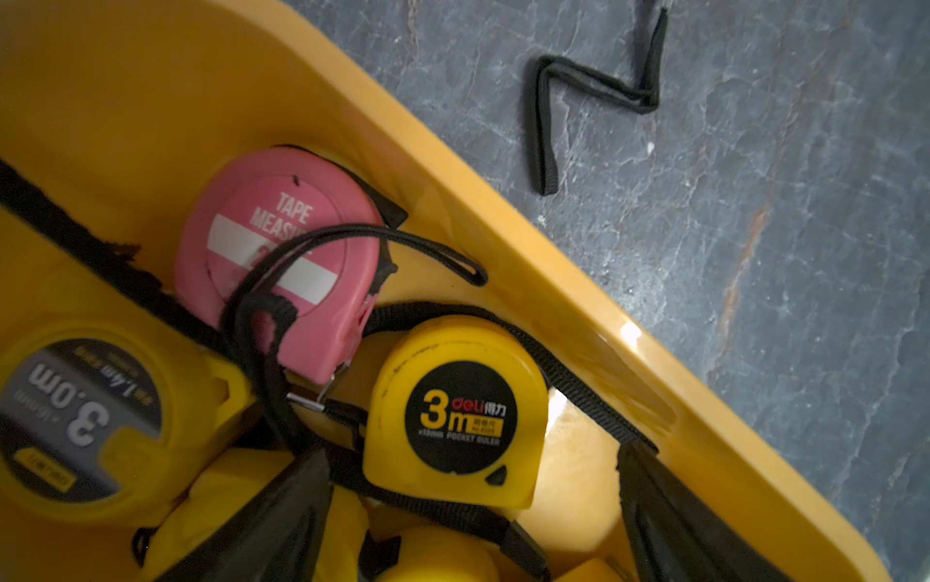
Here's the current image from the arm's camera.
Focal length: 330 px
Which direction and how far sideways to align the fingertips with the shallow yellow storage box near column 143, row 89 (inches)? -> 3in to the left
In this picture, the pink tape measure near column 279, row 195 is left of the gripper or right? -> left
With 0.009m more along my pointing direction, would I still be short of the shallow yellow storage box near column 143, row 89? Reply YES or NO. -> YES
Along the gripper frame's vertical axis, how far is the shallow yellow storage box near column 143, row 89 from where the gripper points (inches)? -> 4in up
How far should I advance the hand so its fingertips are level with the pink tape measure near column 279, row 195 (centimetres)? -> about 3cm
